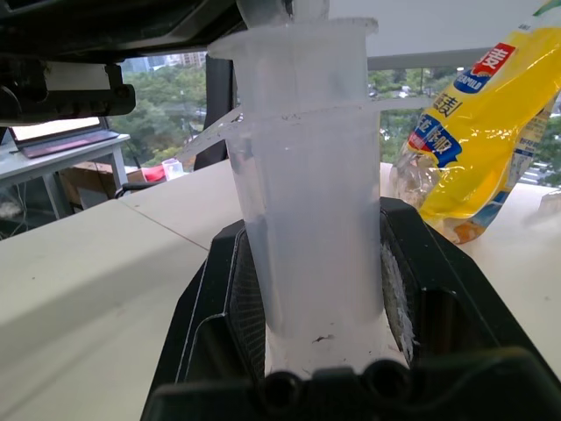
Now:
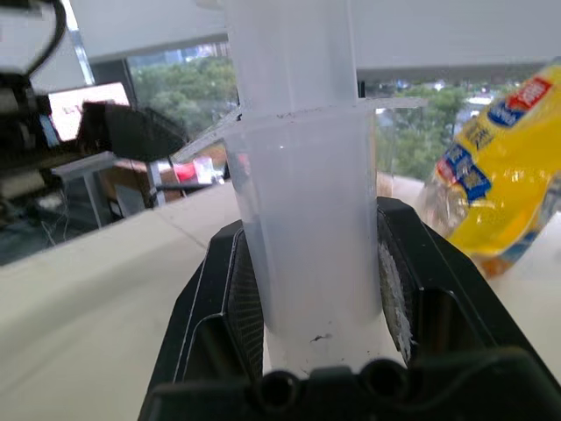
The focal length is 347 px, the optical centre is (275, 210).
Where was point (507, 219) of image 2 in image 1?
[478, 181]
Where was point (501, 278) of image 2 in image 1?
[474, 243]
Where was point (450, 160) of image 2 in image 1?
[421, 131]
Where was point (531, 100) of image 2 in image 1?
[495, 64]
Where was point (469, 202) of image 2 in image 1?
[440, 167]
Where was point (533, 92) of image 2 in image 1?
[497, 56]
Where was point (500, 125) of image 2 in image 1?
[466, 91]
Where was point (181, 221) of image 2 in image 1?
[147, 208]
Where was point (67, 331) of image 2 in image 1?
[19, 319]
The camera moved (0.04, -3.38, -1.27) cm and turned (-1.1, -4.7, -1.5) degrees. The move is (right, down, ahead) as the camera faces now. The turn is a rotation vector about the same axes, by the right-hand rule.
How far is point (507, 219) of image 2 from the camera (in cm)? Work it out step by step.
Same point in image 1: (478, 181)
Lens distortion: small
Without the rotation = (478, 181) rotated by (1.1, 4.7, 1.5) degrees = (519, 179)
Parallax in y = 179 − 219 = -40 px
Pixels from centre = 179 − 210 = -31 px
Depth = (focal length × move down − pixels from centre × move ahead) / parallax = (347 × (-3.38) − (-31) × (-1.27)) / (-40) = (-1172.86 − 39.37) / (-40) = -1212.23 / (-40) = 30.3 cm
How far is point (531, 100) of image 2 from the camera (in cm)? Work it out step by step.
Same point in image 1: (495, 64)
Lens distortion: small
Without the rotation = (495, 64) rotated by (1.1, 4.7, 1.5) degrees = (544, 54)
Parallax in y = 54 − 100 = -46 px
Pixels from centre = 54 − 210 = -156 px
Depth = (focal length × move down − pixels from centre × move ahead) / parallax = (347 × (-3.38) − (-156) × (-1.27)) / (-46) = (-1172.86 − 198.12) / (-46) = -1370.98 / (-46) = 29.8 cm
